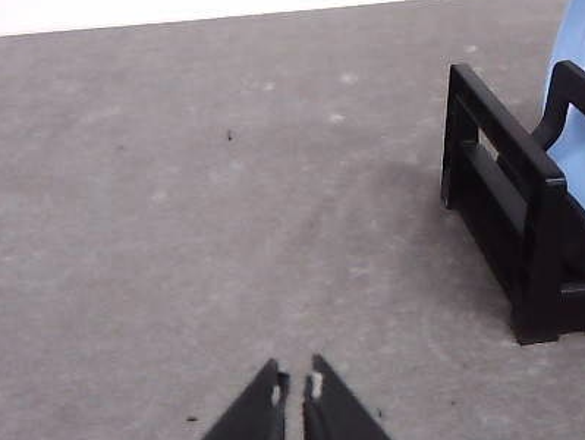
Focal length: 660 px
depth of the spot at pixel x=519, y=226 - 28 centimetres
depth reading for the spot at pixel x=481, y=97 - 30 centimetres
estimated depth of the spot at pixel x=66, y=420 - 26 centimetres
estimated 3D distance, the spot at pixel x=52, y=176 to the spot at pixel x=78, y=12 - 32 centimetres
farther from viewpoint the spot at pixel x=52, y=176 vs the spot at pixel x=408, y=220 - the spot at pixel x=52, y=176
Euclidean the spot at pixel x=357, y=169–the spot at pixel x=519, y=226 - 15 centimetres
the spot at pixel x=357, y=169 depth estimate - 41 centimetres
the spot at pixel x=78, y=12 camera distance - 69 centimetres
